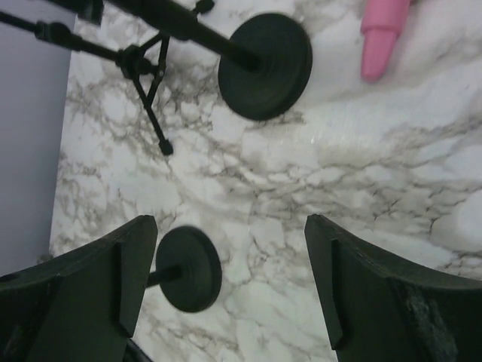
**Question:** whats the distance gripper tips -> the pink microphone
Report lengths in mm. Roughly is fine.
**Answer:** 192 millimetres from the fingertips.

